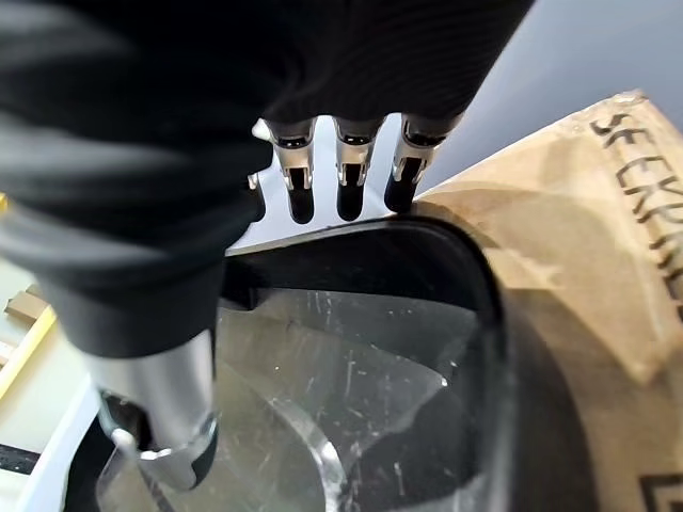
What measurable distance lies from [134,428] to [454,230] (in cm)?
10.7

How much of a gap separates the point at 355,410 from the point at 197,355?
103mm

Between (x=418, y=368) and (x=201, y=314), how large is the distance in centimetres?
10.5

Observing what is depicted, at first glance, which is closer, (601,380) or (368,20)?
(368,20)

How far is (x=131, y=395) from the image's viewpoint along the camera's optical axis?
0.07 meters

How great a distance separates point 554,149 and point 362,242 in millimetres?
87

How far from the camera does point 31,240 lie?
50 mm

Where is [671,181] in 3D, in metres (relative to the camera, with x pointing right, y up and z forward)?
(0.111, 0.029, 0.107)

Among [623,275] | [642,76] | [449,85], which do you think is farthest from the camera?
[642,76]

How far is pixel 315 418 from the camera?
165 mm

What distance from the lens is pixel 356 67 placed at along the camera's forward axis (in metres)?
0.07

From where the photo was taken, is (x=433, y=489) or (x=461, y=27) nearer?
(x=461, y=27)

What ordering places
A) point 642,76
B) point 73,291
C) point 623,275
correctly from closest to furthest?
1. point 73,291
2. point 623,275
3. point 642,76

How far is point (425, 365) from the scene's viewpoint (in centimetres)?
14.1

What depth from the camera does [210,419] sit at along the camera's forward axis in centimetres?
8.7

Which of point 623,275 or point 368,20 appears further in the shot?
point 623,275

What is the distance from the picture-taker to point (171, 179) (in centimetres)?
4.8

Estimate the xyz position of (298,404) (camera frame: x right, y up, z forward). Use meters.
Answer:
(-0.014, -0.069, 0.176)

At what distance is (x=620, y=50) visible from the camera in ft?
0.54

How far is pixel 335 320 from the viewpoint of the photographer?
18.3 cm

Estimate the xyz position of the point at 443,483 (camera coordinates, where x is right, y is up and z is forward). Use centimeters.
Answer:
(4.1, -7.3, 11.6)

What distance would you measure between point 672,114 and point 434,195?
98mm

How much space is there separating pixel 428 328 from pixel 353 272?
43 mm
